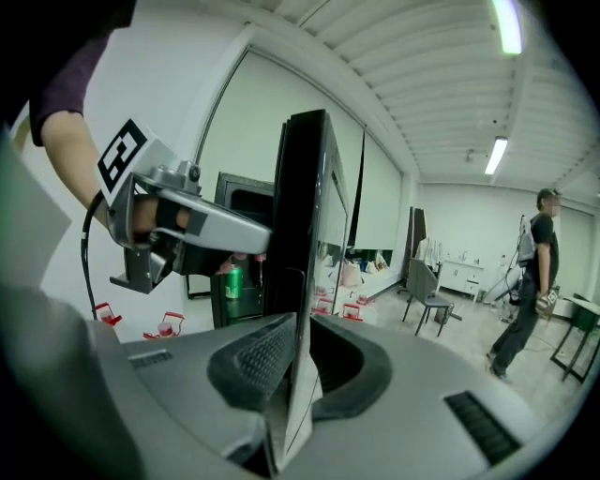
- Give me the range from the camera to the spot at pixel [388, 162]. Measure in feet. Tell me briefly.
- Somewhere near 7.7 feet.
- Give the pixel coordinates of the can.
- [232, 280]
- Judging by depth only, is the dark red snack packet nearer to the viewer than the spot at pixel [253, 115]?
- I don't see any dark red snack packet in this image.
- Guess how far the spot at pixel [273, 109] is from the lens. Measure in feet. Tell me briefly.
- About 3.1 feet.
